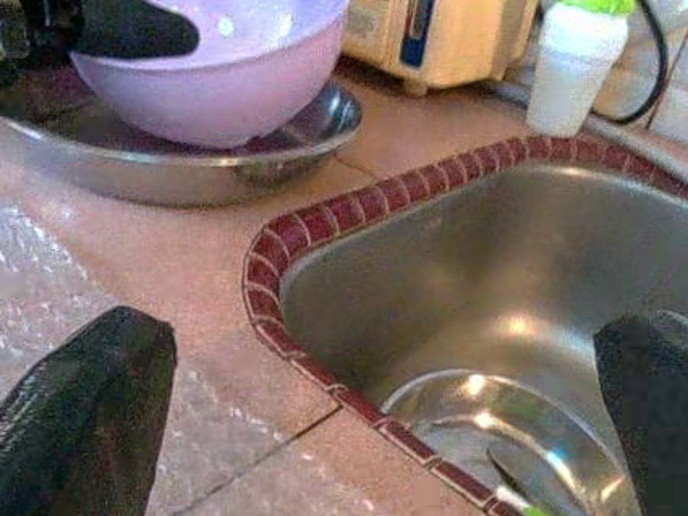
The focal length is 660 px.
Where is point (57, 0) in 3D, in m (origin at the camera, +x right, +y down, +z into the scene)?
(-0.113, -0.101, 0.259)

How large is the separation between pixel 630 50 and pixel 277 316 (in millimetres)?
385

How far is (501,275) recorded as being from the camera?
17.79 inches

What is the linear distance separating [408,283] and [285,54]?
0.16 metres

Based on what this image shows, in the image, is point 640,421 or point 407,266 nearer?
point 640,421

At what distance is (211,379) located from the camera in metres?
0.20

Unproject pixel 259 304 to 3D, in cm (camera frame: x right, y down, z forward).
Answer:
(-3.1, 1.7, 23.7)

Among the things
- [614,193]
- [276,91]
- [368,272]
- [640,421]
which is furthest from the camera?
[614,193]

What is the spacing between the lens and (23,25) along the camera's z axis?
0.25 m

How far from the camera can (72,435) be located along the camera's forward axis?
6.4 cm

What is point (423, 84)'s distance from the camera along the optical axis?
458mm

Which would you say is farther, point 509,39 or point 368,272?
point 509,39

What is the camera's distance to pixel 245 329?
0.22 meters

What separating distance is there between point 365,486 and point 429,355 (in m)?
0.26

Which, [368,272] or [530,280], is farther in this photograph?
[530,280]

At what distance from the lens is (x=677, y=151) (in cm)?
47.1

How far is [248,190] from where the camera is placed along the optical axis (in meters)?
0.29

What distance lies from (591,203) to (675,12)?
0.16m

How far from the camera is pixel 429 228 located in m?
0.38

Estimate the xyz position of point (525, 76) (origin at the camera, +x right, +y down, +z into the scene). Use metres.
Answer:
(0.149, -0.149, 0.543)

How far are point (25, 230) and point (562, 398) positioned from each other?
0.34m

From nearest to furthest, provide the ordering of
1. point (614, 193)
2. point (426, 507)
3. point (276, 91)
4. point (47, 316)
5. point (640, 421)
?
point (640, 421), point (426, 507), point (47, 316), point (276, 91), point (614, 193)

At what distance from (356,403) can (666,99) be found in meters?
0.41
